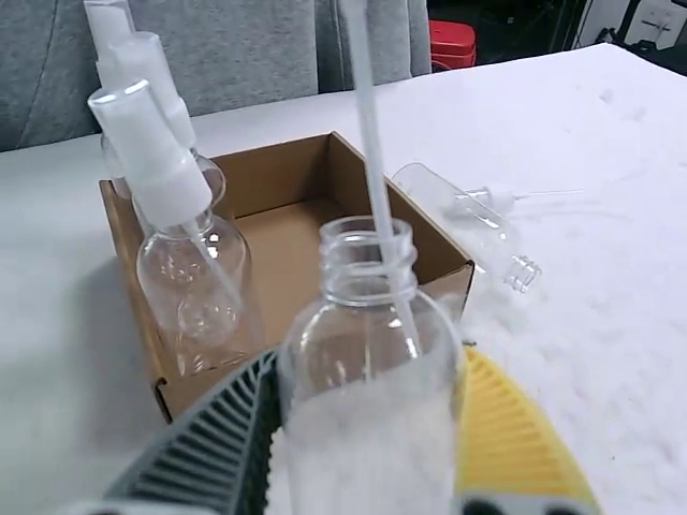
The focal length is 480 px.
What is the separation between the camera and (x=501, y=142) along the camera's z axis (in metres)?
0.474

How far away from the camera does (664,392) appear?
26.6 centimetres

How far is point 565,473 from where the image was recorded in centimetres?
8.8

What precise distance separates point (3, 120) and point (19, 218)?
148 mm

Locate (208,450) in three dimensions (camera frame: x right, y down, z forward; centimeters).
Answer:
(-2.6, 3.6, 9.3)

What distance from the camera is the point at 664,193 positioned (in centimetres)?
40.4

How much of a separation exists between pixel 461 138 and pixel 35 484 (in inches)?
16.84

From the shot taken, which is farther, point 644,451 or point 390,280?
point 644,451

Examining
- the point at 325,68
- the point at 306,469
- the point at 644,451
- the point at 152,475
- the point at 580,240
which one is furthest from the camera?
the point at 325,68

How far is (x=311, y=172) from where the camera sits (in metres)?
0.403

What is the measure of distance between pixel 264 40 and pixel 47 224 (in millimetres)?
281

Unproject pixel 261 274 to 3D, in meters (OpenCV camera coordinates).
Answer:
(-0.060, 0.010, 0.349)

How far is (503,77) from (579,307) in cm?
36.7

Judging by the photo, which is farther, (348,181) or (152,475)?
(348,181)

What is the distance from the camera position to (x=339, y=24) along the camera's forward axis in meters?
0.547

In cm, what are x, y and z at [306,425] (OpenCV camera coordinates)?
(-1.0, 4.1, 12.1)

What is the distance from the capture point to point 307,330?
122mm

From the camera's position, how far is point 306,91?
0.568m

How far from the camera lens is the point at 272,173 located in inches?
15.19

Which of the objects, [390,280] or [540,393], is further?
[540,393]

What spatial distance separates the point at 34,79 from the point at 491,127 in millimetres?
448

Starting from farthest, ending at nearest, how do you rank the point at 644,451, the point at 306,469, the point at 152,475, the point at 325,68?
the point at 325,68, the point at 644,451, the point at 306,469, the point at 152,475

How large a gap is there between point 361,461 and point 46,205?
0.401 m
